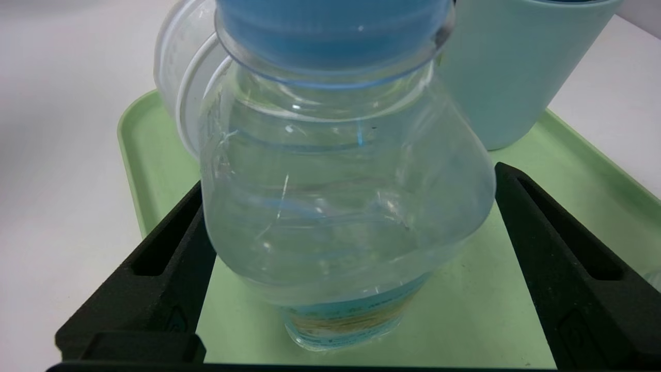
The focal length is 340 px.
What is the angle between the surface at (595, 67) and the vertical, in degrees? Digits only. 90
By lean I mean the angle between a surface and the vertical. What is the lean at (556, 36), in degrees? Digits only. 7
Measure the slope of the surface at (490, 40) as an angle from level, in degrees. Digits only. 84
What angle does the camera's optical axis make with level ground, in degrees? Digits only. 57
